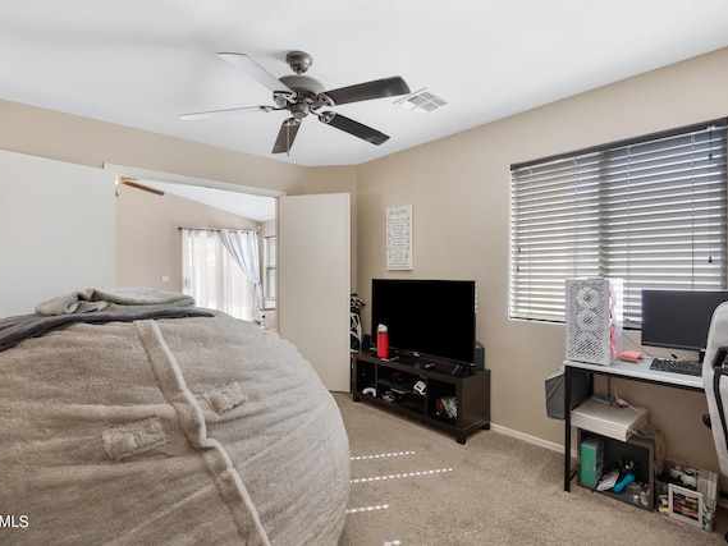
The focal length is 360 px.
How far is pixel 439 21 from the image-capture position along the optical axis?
5.85 feet

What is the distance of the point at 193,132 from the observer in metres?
3.15

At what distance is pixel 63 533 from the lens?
773 mm

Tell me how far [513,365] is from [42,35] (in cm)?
360

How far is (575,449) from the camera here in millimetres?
2518

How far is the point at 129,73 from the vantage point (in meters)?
2.20

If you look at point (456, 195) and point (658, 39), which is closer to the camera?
point (658, 39)

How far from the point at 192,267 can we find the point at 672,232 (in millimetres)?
6609

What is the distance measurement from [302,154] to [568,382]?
3.07 metres

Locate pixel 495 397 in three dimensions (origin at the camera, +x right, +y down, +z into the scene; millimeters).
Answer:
(1053, 1000, 2960)

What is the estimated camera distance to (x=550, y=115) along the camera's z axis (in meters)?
2.67

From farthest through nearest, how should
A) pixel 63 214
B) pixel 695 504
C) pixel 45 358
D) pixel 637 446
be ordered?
pixel 63 214
pixel 637 446
pixel 695 504
pixel 45 358

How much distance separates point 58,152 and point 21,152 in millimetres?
217

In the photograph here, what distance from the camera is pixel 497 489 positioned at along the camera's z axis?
214cm

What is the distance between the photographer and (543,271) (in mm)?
2774

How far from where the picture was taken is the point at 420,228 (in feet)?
11.5

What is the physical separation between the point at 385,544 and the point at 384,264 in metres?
2.55

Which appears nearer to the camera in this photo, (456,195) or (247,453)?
(247,453)

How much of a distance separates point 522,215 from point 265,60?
2123mm

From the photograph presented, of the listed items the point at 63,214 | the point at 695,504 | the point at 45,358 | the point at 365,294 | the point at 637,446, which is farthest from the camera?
the point at 365,294

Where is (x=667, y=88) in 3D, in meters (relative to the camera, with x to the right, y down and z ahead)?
(1.78, -1.09, 2.22)

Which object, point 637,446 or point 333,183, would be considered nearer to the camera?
point 637,446

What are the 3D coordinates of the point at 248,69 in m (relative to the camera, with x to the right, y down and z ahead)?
(-0.54, -0.95, 1.67)
